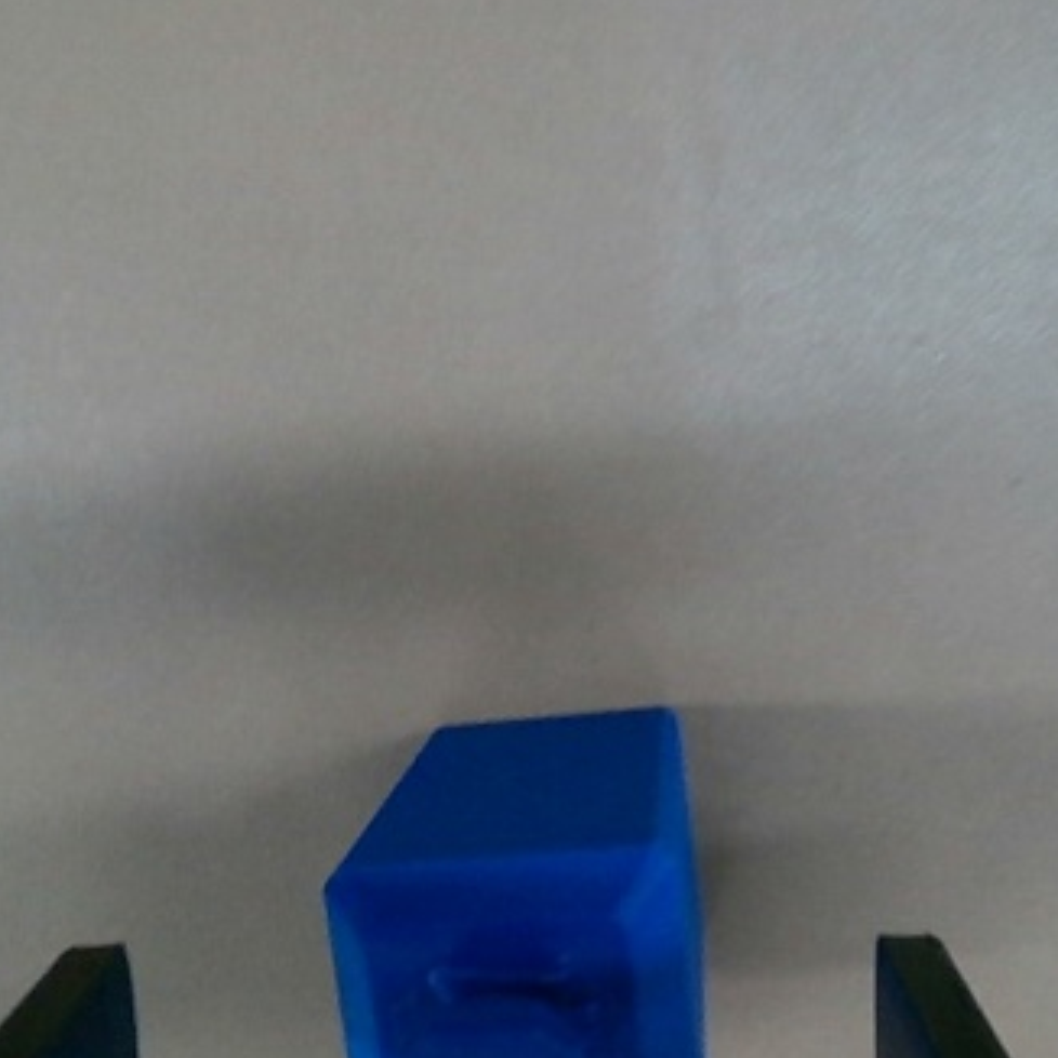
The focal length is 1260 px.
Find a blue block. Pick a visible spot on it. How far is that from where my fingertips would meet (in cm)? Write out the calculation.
Where the fingertips would meet: pixel (517, 931), depth ~ 15.5 cm
Blue block: pixel (511, 903), depth ~ 16.1 cm
Forward = object depth - fingertip depth = 16.1 - 15.5 = 0.6 cm
Right of the fingertips ~ -0.1 cm
Down from the fingertips ~ -0.2 cm
Distance = sqrt(forward**2 + right**2 + down**2) = sqrt(0.6**2 + (-0.1)**2 + (-0.2)**2) = 0.6 cm
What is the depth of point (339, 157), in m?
0.22
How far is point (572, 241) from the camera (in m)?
0.22
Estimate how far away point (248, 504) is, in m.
0.23
